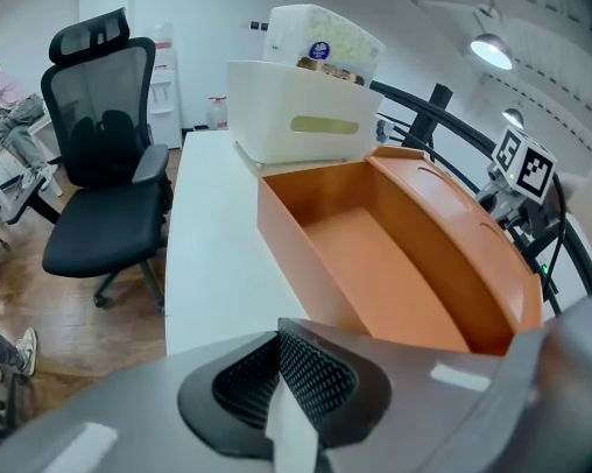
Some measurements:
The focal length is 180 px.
Depth of pixel 239,183 from the viewer? Use cm. Round it.
Answer:
20 cm
Quick one: depth of the empty tray near 376,265? Use cm. Round it.
Answer:
17 cm
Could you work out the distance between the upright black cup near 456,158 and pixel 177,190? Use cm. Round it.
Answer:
Not in frame
